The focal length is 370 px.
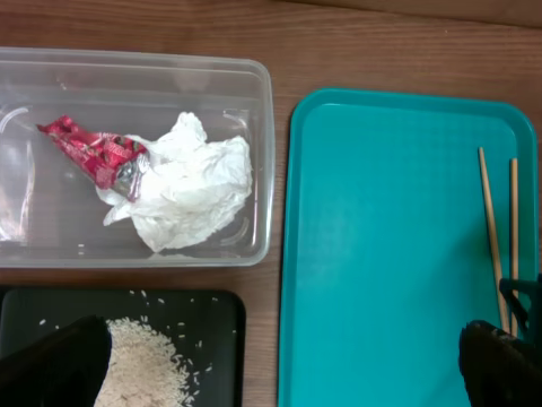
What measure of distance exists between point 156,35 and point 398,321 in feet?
1.44

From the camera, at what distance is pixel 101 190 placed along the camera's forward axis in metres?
0.39

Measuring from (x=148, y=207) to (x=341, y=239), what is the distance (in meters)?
0.21

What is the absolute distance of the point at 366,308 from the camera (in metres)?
0.42

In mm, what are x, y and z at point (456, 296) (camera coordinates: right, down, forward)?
(220, 110, 423)

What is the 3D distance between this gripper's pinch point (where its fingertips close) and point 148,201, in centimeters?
31.8

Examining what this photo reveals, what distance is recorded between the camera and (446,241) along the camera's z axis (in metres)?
0.43

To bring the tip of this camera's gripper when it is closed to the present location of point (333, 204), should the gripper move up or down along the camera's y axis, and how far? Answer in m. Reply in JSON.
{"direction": "up", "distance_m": 0.033}

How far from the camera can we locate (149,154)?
36.6 centimetres

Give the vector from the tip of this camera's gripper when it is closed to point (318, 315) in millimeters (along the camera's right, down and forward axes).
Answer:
(51, 93, 318)

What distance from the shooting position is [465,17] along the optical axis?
1.498 ft

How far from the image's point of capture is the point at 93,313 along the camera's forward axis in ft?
1.32

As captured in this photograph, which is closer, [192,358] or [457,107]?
[192,358]

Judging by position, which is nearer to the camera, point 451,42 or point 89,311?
point 89,311

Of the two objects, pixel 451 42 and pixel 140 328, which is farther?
pixel 451 42

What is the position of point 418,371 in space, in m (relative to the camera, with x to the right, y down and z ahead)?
(0.170, 0.193, 0.412)

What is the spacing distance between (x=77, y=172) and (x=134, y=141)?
0.10m

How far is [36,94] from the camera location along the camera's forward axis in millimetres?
409

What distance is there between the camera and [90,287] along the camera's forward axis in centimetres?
40.4

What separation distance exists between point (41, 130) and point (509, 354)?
1.489 feet

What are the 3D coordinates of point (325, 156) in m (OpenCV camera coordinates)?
(0.065, -0.055, 0.432)

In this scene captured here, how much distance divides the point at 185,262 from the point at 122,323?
0.338ft

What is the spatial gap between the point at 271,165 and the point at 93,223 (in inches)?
8.63

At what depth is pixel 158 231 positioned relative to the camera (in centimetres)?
38.4

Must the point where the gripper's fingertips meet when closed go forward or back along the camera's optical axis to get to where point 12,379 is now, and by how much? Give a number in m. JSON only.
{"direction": "back", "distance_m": 0.031}
